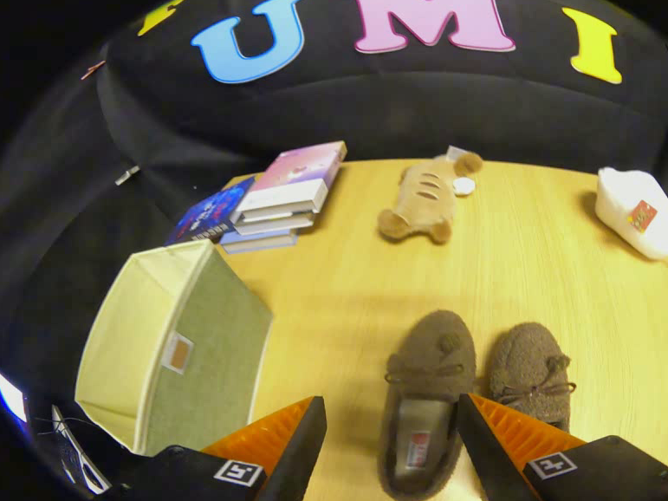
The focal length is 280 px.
Which is farther from the spot the photo was taken from, the green fabric storage box at pixel (x=176, y=353) or the plush toy at pixel (x=427, y=197)? -> The plush toy, I'd say.
Which is farther from the spot the photo was taken from, point (x=300, y=87) or the wooden desk at pixel (x=540, y=266)? -> Point (x=300, y=87), I'd say.
Which is farther from the spot the photo was taken from, point (x=185, y=311) or point (x=525, y=94)? -> Point (x=525, y=94), I'd say.
Which is farther from the spot the photo was taken from, point (x=403, y=217) or point (x=181, y=207)? -> Point (x=181, y=207), I'd say.
Which is farther from the spot the photo was taken from, point (x=404, y=267) or point (x=175, y=199)? -> Point (x=175, y=199), I'd say.
what's the real distance point (x=404, y=267) to the wooden desk at pixel (x=540, y=266) -> approx 21.1 cm
